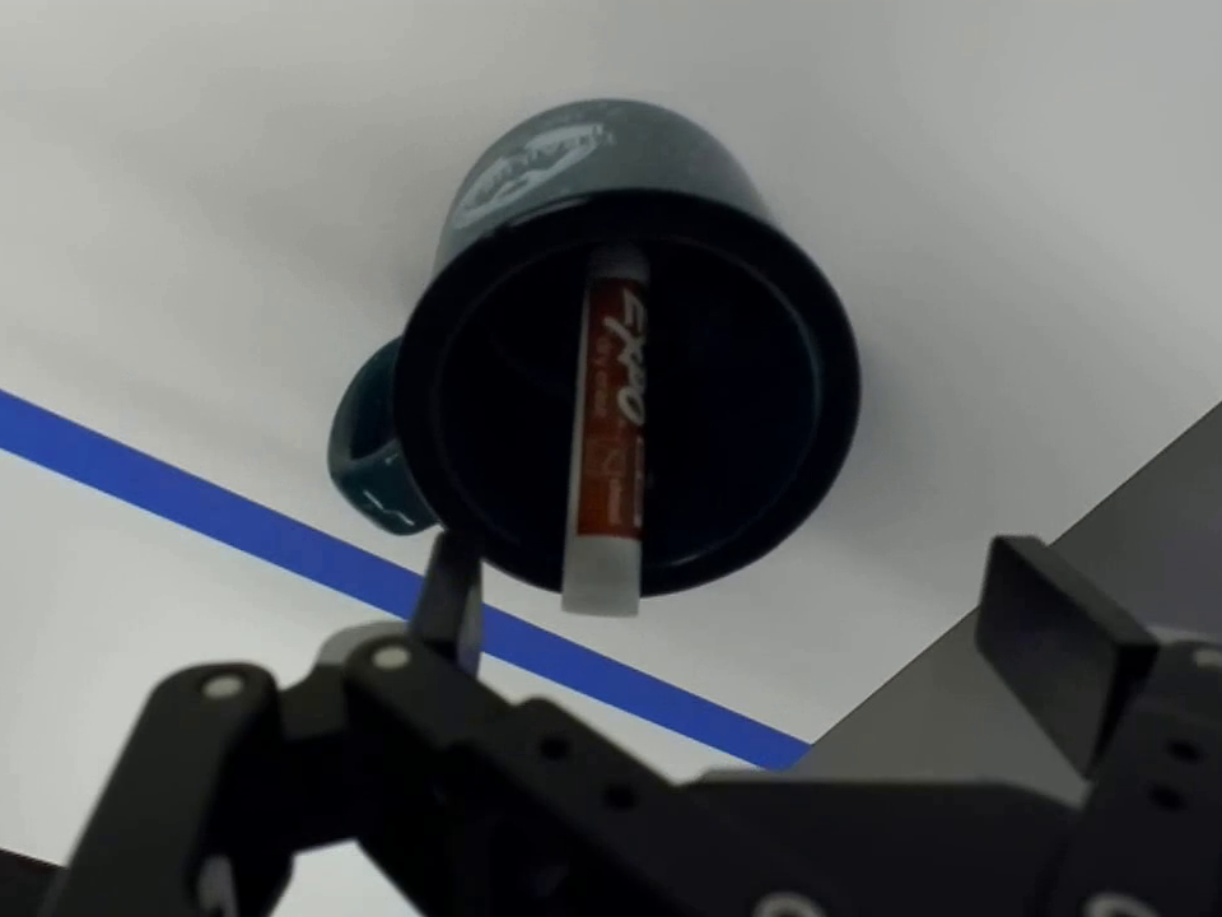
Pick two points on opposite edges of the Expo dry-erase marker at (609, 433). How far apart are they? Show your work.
True size ≈ 1.6 cm
Endpoints: (572, 432), (642, 435)
Apparent size = √((642 − 572)² + (435 − 432)²) = 70 px
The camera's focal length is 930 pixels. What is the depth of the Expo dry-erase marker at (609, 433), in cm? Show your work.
Depth = focal length × true size / apparent size = 930 × 1.6 / 70 = 21.3 cm
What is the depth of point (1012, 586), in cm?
14.8
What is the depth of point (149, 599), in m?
0.358
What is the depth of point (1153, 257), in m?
0.277
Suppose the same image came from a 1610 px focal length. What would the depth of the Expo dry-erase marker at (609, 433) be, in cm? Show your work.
Depth = focal length × true size / apparent size = 1610 × 1.6 / 70 = 36.8 cm
